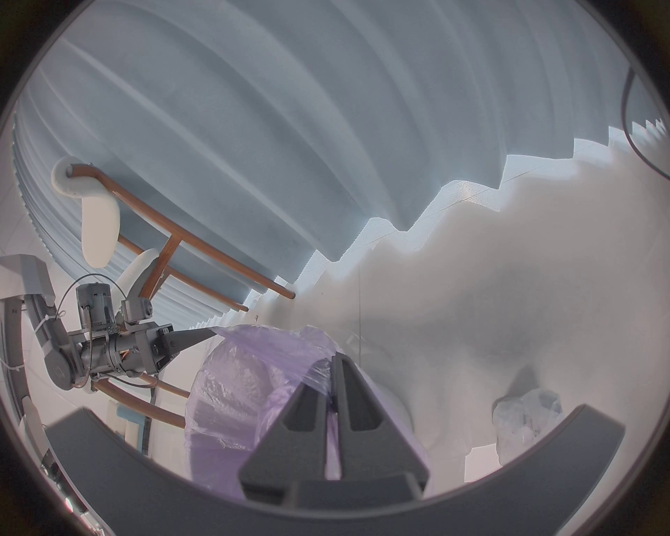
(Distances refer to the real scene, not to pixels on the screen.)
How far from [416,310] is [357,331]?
13.4cm

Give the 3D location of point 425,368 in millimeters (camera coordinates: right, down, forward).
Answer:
(147, 161, 250)

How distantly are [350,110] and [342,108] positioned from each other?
1.5 centimetres

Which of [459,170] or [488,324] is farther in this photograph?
[459,170]

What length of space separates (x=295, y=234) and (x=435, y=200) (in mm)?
400

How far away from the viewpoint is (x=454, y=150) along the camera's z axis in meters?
0.286

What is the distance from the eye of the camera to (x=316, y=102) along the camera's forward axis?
0.651 ft

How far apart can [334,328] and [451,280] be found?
0.913 feet

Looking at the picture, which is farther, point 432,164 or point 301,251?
point 301,251

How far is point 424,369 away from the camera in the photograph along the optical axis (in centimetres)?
24.9

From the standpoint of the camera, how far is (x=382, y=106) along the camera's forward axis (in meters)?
0.232

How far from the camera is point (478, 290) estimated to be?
25.4 centimetres

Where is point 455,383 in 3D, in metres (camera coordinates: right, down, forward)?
(0.180, 0.169, 0.207)

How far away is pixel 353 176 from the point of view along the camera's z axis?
1.160 ft

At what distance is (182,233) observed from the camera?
36.7 centimetres

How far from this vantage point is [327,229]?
0.431 metres

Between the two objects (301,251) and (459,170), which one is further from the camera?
(301,251)

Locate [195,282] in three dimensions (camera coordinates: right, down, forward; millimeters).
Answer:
(-565, 58, 622)

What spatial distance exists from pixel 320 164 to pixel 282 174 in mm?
89

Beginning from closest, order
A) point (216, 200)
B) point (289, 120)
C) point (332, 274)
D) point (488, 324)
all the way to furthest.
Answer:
point (488, 324), point (289, 120), point (216, 200), point (332, 274)

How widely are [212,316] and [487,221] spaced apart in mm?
1324

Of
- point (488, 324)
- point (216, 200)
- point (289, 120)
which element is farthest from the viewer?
point (216, 200)

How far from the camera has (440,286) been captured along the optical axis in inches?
12.11
